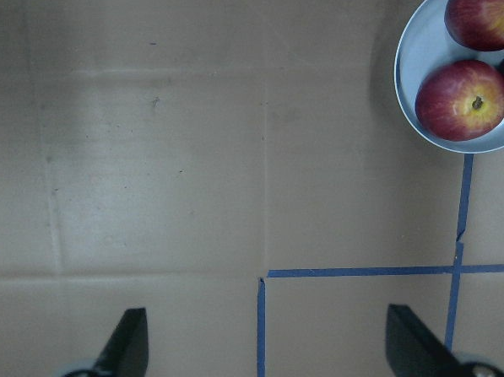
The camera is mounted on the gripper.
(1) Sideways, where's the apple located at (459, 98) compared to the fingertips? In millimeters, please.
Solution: 196 millimeters right
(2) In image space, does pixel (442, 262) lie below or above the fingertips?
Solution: above
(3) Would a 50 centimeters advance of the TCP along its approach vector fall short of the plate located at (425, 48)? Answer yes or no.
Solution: no
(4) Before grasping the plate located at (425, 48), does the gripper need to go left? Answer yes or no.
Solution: no
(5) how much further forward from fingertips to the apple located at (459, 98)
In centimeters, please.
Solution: 21.3 centimeters
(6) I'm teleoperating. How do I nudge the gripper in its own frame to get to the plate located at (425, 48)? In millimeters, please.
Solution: 189 millimeters right, then 168 millimeters up, then 268 millimeters forward
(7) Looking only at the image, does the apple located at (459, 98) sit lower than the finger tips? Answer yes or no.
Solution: no
